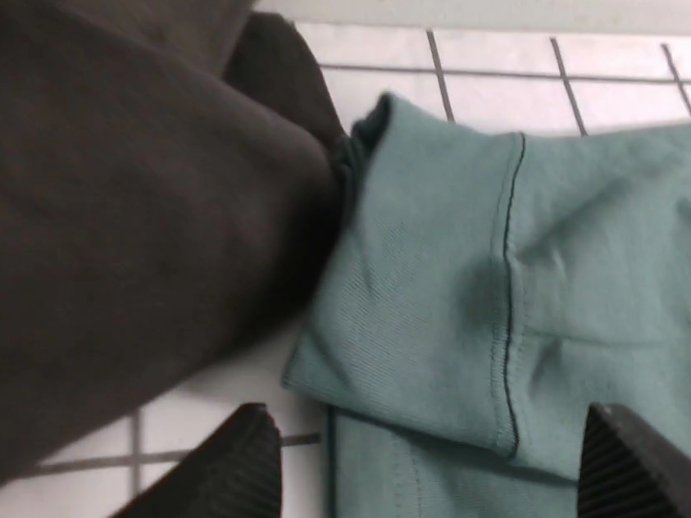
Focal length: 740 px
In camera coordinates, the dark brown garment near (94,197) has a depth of 0.14 meters.
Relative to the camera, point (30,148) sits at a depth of 0.13 meters.
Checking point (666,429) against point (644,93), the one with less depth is point (666,429).
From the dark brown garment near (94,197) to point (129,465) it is 0.06 meters.
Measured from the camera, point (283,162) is 0.17 meters away.
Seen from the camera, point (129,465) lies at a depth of 0.16 meters.
